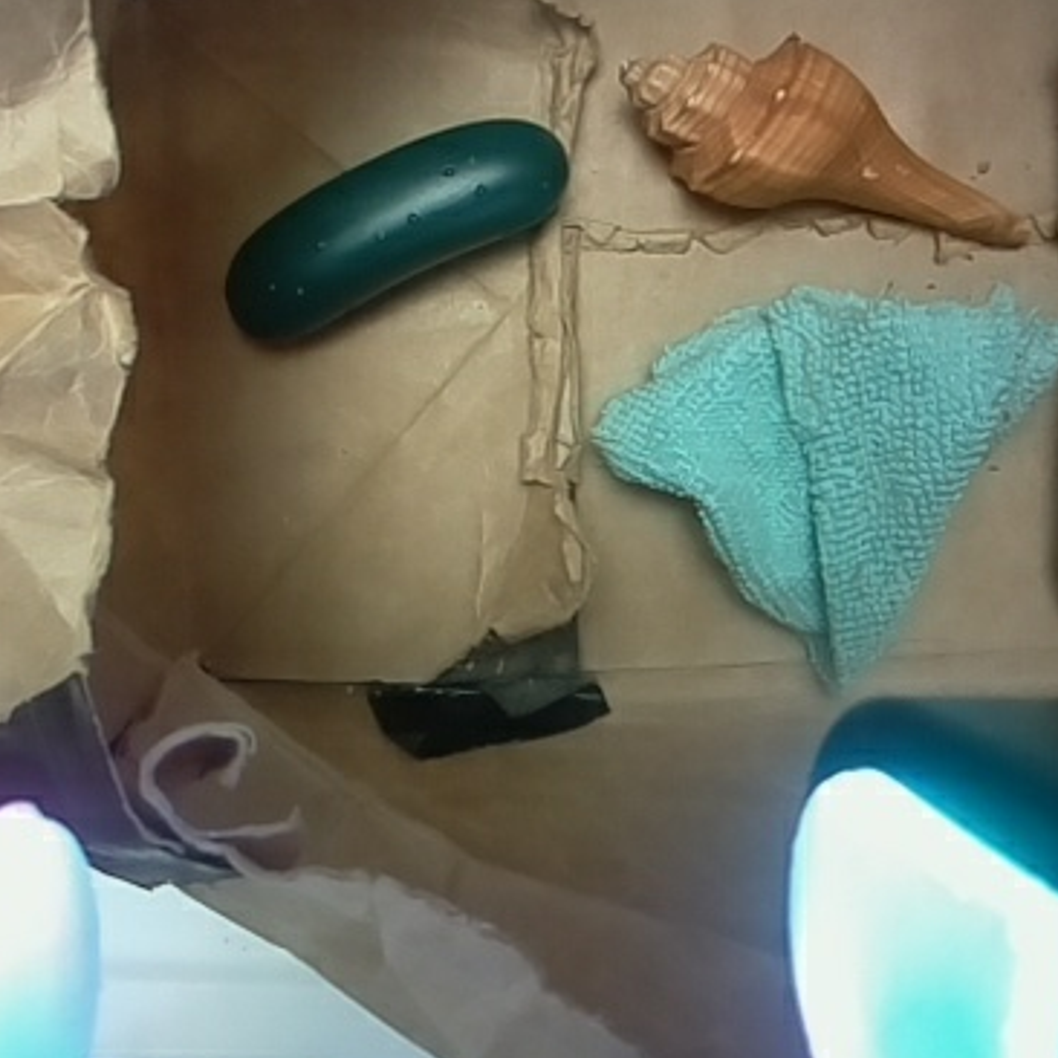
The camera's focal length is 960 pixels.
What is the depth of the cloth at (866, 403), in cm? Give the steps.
Real span ≈ 6.2 cm
Opposite edges: (718, 556), (964, 303)
Apparent span = √((964 − 718)² + (556 − 303)²) = 353 px
Distance from the camera = focal length × real span ÷ apparent span = 960 × 6.2 ÷ 353 = 16.9 cm
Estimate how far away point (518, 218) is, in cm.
18.3
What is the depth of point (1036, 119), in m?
0.183
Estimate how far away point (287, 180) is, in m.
0.203
